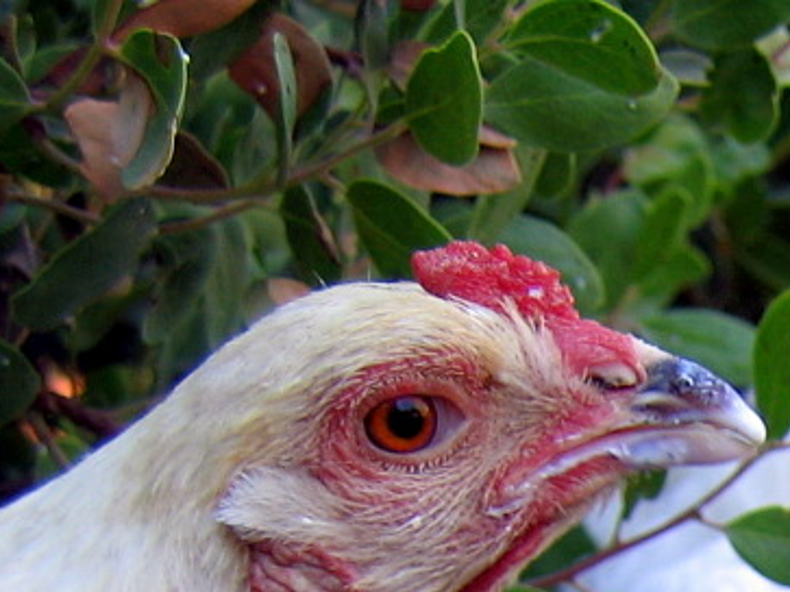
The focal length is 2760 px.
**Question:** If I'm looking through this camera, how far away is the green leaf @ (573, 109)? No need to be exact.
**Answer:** About 39 centimeters

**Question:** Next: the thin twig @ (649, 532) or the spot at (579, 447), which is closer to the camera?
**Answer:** The spot at (579, 447)

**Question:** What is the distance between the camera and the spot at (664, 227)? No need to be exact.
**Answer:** About 49 centimeters

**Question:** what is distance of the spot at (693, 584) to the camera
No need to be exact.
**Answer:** About 53 centimeters

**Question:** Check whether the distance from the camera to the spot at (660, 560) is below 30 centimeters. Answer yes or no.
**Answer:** No

